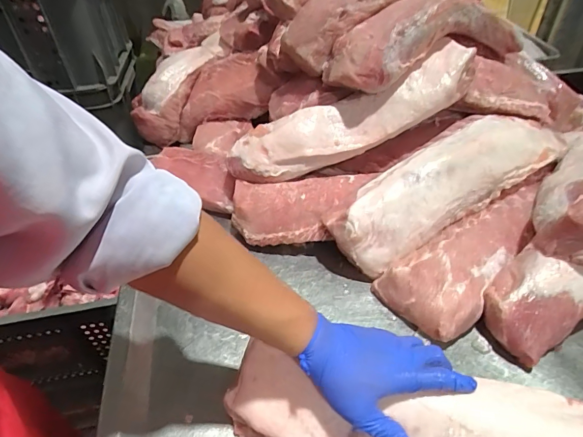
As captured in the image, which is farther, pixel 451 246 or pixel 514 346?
pixel 451 246

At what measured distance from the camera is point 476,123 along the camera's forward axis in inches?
26.85

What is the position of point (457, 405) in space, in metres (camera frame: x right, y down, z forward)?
(0.159, 0.180, 0.370)

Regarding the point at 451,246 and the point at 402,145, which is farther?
the point at 402,145

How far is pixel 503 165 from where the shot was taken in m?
0.620

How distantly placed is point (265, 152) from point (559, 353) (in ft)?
1.675

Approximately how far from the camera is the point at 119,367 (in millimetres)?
491

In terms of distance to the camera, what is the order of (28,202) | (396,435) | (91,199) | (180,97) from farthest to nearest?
(180,97), (396,435), (91,199), (28,202)

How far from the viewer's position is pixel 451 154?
2.022 feet

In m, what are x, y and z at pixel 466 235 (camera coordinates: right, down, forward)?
(0.273, 0.027, 0.601)

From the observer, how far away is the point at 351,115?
688mm

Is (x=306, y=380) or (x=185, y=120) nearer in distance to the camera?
(x=306, y=380)

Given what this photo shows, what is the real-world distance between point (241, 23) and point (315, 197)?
20.96 inches

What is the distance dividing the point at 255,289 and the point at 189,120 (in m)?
0.652

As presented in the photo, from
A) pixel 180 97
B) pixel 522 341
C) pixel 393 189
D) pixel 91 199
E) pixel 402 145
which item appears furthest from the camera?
pixel 180 97

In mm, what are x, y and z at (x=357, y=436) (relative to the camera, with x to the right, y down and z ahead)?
(65, 215, 379)

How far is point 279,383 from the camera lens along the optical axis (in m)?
0.411

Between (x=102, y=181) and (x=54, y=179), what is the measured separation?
34mm

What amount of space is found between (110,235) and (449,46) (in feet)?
2.083

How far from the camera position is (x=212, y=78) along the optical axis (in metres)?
0.892

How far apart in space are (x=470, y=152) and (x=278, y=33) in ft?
1.336

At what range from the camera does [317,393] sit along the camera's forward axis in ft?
1.302

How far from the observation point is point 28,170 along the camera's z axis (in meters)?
0.233
